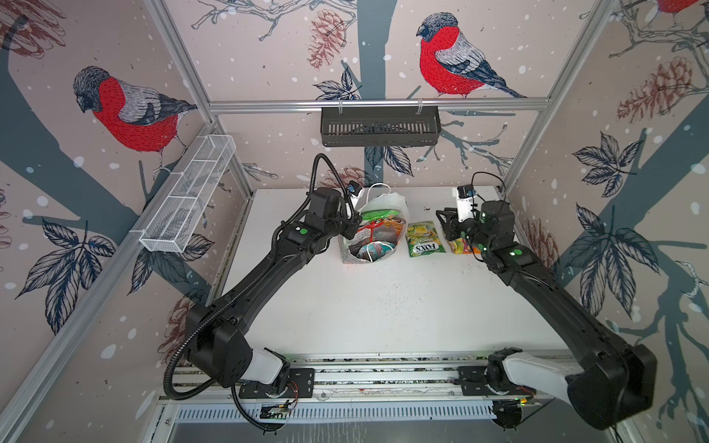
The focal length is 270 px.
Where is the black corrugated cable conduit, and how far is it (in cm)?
(307, 197), 60.0 cm
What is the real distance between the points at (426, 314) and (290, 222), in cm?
55.7
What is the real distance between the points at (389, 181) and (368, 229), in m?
0.444
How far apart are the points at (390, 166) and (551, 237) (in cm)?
66.8
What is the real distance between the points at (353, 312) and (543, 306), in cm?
53.6
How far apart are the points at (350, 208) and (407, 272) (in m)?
0.429
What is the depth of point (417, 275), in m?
0.966
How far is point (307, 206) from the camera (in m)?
0.603
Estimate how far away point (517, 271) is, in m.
0.530
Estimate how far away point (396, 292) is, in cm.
92.8
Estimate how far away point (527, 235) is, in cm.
110.9
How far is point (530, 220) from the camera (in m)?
1.076
